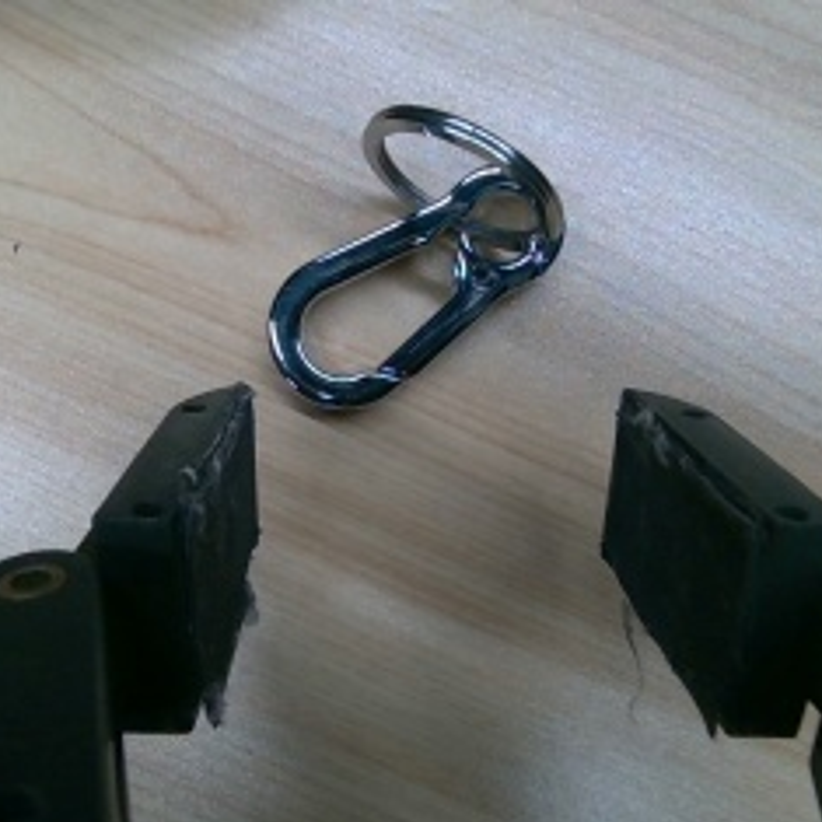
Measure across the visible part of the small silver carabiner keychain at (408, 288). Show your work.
True size ≈ 4.9 cm
Edge pixels: (345, 407), (491, 136)
Size in pixels = √((491 − 345)² + (407 − 136)²) = 308 px
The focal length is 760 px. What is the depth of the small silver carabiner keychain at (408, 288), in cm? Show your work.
Depth = focal length × true size ÷ size in pixels = 760 × 4.9 ÷ 308 = 12.1 cm
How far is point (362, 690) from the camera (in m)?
0.118
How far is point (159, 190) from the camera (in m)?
0.122
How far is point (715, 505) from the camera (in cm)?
7.4
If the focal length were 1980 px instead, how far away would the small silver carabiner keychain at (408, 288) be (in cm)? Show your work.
Depth = focal length × true size ÷ size in pixels = 1980 × 4.9 ÷ 308 = 31.5 cm
